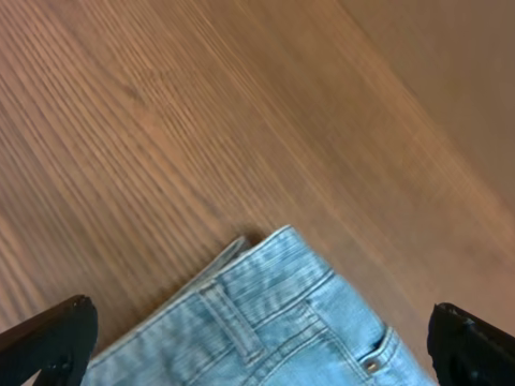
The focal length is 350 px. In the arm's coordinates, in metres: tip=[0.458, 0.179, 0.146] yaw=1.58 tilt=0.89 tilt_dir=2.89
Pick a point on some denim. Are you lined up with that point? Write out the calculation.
Denim: at (268, 323)
Going straight down, the gripper lands at: (200, 327)
Error right in the image ≈ 0.038 m
Error up in the image ≈ 0.003 m
Image right, in the arm's axes = (cos(yaw), sin(yaw)) = (cos(1.58), sin(1.58)) = (-0.009, 1.000)
Image up, in the arm's axes = (-sin(yaw), cos(yaw)) = (-1.000, -0.009)
Move = error right · image right + error up · image up = 0.038 · (-0.009, 1.000) + 0.003 · (-1.000, -0.009) = (-0.003, 0.038) m
Target = tip + move = (0.458, 0.179) + (-0.003, 0.038) = (0.455, 0.217) m
Distance to move = √((-0.003)² + 0.038²) = 0.038 m
Lined up (within 0.02 m)? 0.038 ≥ 0.02, so no
